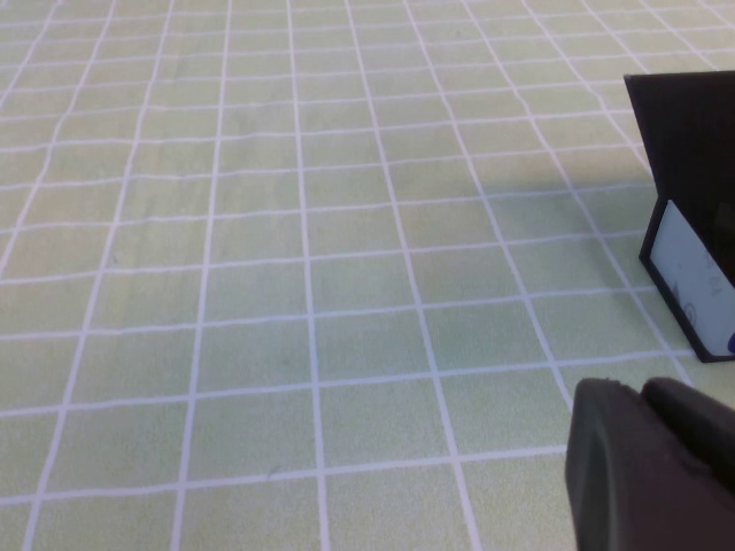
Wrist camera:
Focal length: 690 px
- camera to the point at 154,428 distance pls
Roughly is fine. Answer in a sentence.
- Relative to the camera, the point at 154,428 sits at a depth of 10 inches.
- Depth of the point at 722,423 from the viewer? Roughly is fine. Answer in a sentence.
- From the lens, the point at 722,423 is about 4 inches away.
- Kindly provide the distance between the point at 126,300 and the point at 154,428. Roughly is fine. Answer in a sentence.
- From the point at 126,300 to the point at 154,428 it is 3 inches.
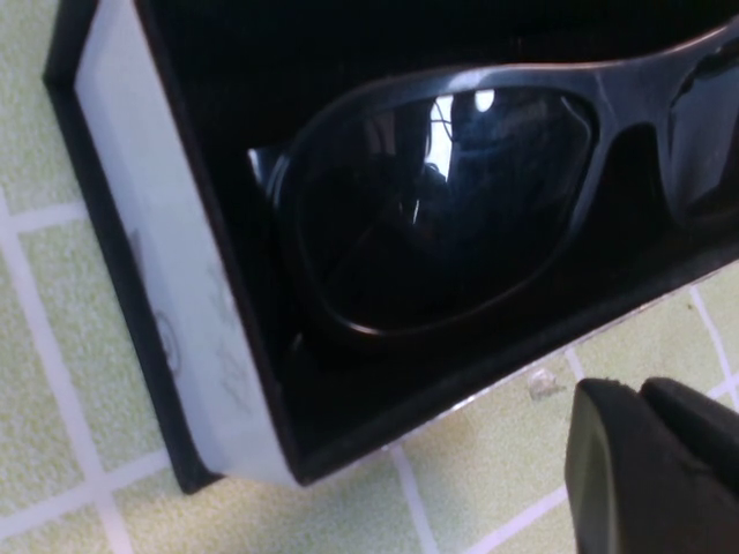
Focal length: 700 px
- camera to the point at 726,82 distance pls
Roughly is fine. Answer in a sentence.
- Relative to the camera, the point at 726,82 sits at a depth of 5 inches.
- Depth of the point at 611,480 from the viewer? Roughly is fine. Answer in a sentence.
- From the lens, the point at 611,480 is about 3 inches away.
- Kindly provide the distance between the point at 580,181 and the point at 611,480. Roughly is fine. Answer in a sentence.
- From the point at 580,181 to the point at 611,480 it is 2 inches.
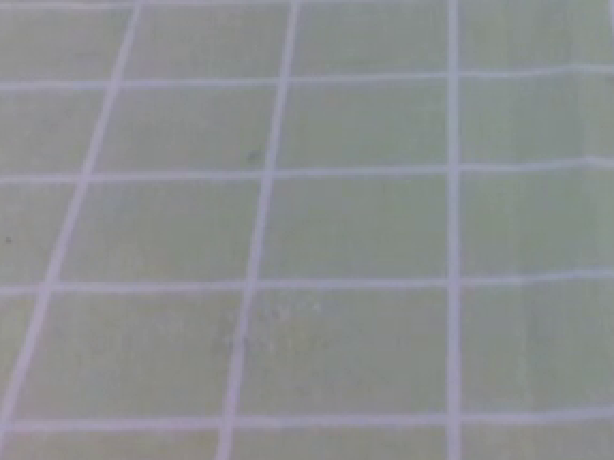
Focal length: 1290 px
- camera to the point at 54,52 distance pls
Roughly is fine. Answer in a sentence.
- Relative to the camera, the point at 54,52 sits at a depth of 16 inches.
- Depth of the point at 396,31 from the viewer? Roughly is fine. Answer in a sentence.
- From the lens, the point at 396,31 is about 15 inches away.
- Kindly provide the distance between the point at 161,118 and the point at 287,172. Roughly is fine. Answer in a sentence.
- From the point at 161,118 to the point at 287,172 it is 2 inches.
